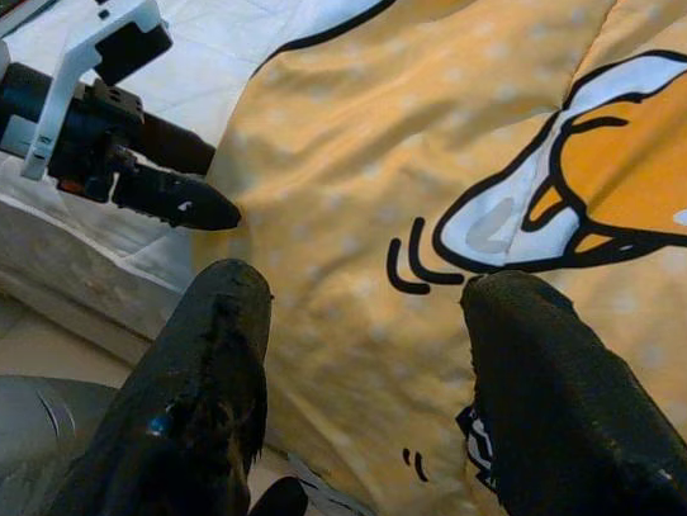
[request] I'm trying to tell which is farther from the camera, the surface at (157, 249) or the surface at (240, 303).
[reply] surface at (157, 249)
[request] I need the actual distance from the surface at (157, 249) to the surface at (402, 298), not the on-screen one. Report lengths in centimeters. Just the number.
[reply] 22.8
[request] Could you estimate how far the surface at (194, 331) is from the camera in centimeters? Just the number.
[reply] 7.2
